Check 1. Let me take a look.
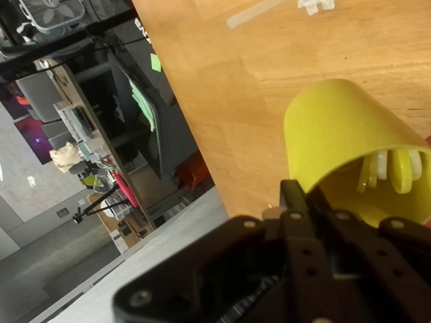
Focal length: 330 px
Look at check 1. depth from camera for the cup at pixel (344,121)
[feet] Around 0.5 ft
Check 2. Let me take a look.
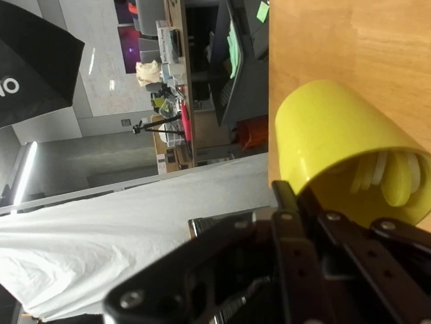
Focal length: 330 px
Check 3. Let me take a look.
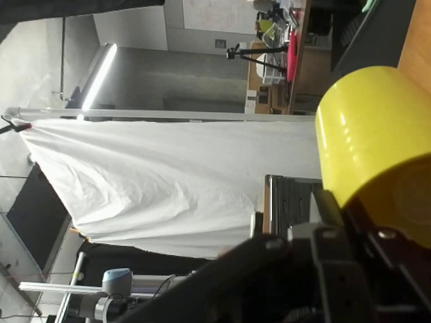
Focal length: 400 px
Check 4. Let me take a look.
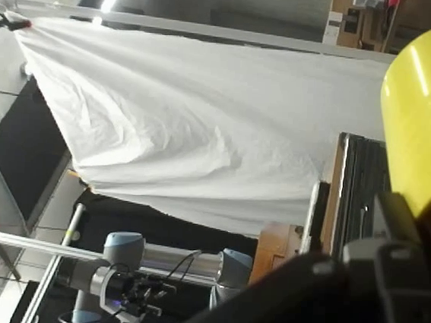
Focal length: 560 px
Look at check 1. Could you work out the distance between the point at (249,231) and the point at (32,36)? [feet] Around 15.5 ft
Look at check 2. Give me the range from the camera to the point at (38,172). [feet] Around 21.0 ft
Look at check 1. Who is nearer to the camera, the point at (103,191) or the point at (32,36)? The point at (103,191)
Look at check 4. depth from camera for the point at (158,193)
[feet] Around 9.4 ft
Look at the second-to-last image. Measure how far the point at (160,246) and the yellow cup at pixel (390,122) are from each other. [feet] Around 9.0 ft
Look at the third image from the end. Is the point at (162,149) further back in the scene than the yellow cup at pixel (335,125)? Yes
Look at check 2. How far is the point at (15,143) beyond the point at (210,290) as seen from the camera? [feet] Around 20.3 ft
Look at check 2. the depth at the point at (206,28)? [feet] Around 9.3 ft
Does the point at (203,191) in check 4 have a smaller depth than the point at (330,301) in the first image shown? No
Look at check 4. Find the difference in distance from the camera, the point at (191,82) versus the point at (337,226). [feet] Around 2.3 ft
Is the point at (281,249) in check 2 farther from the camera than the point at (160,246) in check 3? No
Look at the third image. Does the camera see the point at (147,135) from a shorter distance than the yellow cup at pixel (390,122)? No
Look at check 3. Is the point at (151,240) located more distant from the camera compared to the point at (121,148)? Yes
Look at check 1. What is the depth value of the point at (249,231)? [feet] Around 0.4 ft
